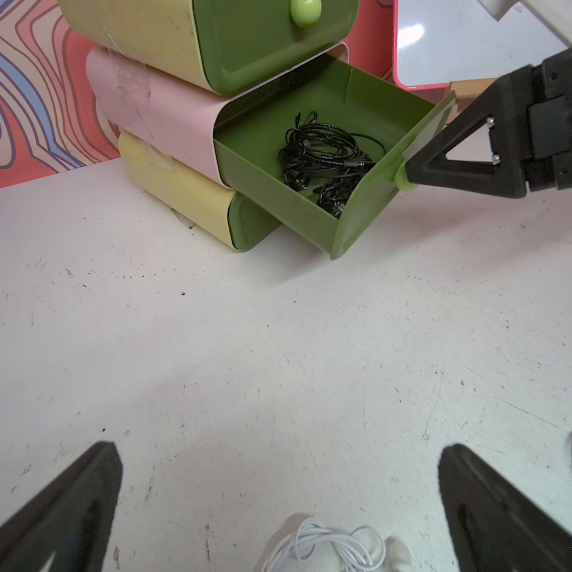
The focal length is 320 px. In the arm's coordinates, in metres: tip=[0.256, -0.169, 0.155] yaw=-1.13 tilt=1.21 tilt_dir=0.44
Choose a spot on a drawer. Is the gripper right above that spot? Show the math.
Drawer: at (223, 44)
Going straight down, the gripper lands at: (292, 531)
Gap right in the image ≈ -0.041 m
Gap up in the image ≈ 0.228 m
Image right, in the arm's axes = (cos(yaw), sin(yaw)) = (cos(-1.13), sin(-1.13)) = (0.427, -0.904)
Image up, in the arm's axes = (-sin(yaw), cos(yaw)) = (0.904, 0.427)
Move = gap right × image right + gap up × image up = -0.041 × (0.427, -0.904) + 0.228 × (0.904, 0.427) = (0.189, 0.134) m
Target = tip + move = (0.256, -0.169) + (0.189, 0.134) = (0.445, -0.035) m
Distance to move = √(0.189² + 0.134²) = 0.232 m
Lined up (within 0.02 m)? 0.232 ≥ 0.02, so no
